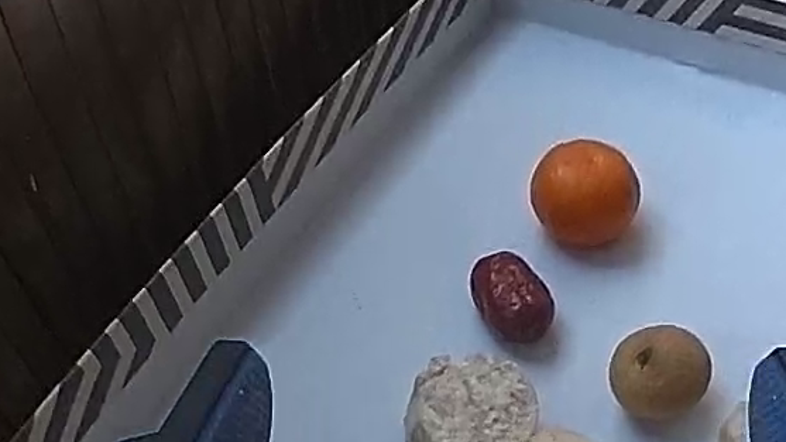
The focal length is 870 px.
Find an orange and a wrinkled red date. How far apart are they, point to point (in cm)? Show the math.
Orange: at (584, 188), depth ~ 24.5 cm
Wrinkled red date: at (514, 302), depth ~ 22.6 cm
Gap across the image ~ 3.5 cm
Depth gap = 24.5 - 22.6 = 1.9 cm
Straight-line distance = sqrt(gap across the image**2 + depth gap**2) = sqrt(3.5**2 + 1.9**2) = 4.0 cm
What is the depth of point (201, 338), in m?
0.224
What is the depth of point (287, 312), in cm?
24.2
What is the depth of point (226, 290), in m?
0.231
